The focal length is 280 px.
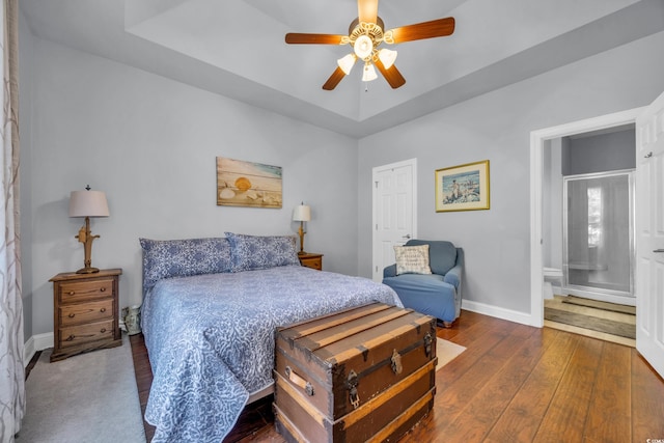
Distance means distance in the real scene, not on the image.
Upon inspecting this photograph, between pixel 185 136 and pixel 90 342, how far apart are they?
2.25 m

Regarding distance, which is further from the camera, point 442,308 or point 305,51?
point 305,51

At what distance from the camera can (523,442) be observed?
4.62 ft

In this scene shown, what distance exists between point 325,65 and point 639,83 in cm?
317

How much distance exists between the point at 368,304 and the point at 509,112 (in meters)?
2.90

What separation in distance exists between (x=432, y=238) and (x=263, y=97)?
2.99 m

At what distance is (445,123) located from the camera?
3885mm

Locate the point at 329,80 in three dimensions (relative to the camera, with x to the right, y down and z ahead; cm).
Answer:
(-3, -138, 274)

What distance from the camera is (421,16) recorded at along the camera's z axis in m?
3.04

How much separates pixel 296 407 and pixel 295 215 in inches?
114

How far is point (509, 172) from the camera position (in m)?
3.27

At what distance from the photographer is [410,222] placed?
431 cm

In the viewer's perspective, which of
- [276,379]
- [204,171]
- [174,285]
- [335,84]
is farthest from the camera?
[204,171]

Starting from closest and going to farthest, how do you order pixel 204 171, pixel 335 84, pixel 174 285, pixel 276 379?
pixel 276 379, pixel 174 285, pixel 335 84, pixel 204 171

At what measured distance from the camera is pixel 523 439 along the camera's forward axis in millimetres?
1431

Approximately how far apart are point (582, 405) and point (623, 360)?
97 cm

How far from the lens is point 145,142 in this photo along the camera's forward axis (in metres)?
3.04

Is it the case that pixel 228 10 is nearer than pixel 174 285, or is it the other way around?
pixel 174 285

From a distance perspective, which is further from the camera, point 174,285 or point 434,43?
point 434,43

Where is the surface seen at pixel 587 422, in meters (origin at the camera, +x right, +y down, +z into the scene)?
(1.41, 1.11, 1.54)

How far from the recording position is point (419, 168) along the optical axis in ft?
13.8

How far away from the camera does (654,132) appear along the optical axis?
2154 mm

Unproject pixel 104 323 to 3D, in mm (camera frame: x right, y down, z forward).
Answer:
(-2012, 898, 2471)
